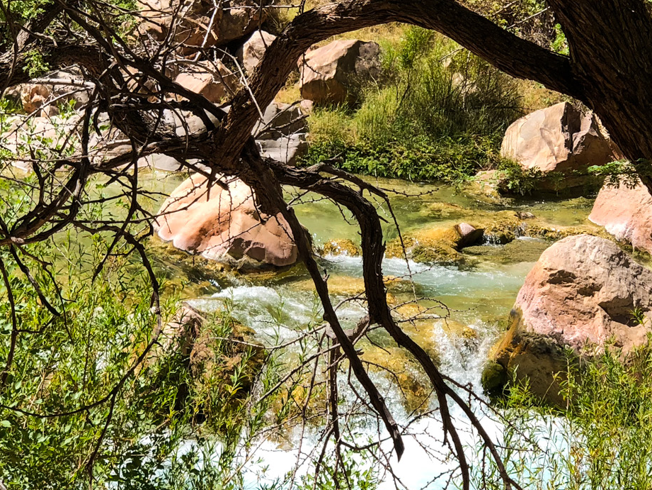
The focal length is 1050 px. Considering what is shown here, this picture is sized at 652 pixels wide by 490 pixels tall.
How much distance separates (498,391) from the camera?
694 cm

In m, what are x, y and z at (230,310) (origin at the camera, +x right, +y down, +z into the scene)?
(-0.59, 0.40, 6.68)

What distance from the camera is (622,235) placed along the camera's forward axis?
32.0 feet

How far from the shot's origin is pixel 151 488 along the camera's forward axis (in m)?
3.98

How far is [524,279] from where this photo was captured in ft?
27.4

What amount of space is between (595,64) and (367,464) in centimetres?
393

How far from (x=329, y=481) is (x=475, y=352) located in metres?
3.61

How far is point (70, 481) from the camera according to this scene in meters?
3.84

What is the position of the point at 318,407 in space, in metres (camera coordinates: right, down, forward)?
(-0.04, 0.95, 6.32)

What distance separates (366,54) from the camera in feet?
41.9

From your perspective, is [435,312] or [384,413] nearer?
[384,413]

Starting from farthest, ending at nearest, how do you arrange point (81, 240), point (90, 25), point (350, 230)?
1. point (350, 230)
2. point (81, 240)
3. point (90, 25)

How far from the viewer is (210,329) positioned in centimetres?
578

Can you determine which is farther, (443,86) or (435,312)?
(443,86)

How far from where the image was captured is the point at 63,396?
13.6ft

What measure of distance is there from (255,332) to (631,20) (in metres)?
3.92

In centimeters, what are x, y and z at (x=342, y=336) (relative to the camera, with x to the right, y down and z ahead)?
(5, 29, 341)

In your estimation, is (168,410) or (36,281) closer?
(36,281)

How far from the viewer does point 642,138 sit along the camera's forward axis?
3.08m

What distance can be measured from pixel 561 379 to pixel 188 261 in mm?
3439

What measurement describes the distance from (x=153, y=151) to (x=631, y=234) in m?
7.35

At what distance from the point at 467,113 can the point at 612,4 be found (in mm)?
9452

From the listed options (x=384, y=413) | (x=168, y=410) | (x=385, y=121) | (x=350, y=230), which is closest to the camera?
(x=384, y=413)
